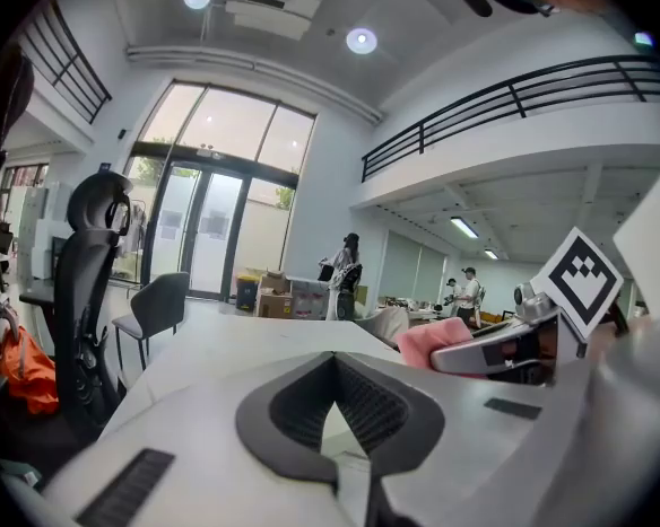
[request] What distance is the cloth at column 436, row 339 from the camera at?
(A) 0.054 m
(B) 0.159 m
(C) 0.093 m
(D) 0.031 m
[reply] B
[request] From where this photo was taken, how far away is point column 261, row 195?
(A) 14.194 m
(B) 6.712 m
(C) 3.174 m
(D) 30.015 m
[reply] C
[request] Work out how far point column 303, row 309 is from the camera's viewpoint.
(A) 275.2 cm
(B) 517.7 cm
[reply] A
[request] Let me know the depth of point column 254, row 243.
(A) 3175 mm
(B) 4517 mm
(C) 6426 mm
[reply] A
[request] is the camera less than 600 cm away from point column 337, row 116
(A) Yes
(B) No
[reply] A
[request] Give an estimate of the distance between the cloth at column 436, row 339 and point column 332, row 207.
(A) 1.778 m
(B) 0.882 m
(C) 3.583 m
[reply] C
